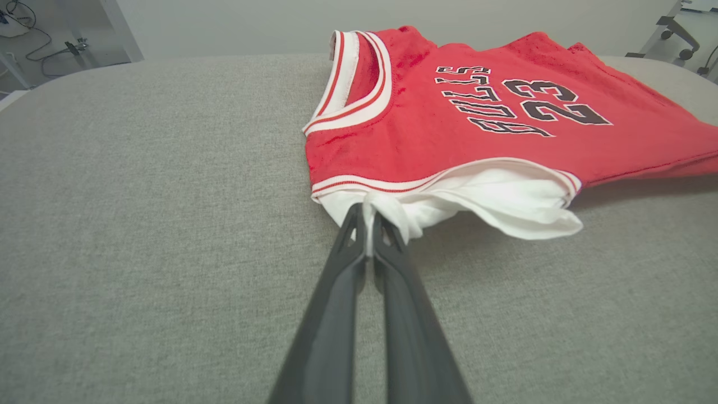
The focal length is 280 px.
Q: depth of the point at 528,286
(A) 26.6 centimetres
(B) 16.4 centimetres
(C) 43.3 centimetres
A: B
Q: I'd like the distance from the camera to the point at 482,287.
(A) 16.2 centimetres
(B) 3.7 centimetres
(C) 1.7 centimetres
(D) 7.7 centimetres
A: A
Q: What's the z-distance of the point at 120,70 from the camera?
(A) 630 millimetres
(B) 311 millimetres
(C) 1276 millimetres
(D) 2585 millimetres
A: B
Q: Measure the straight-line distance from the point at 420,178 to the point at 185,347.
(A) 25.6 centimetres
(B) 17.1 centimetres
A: B
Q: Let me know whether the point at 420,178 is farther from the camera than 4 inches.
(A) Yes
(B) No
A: A
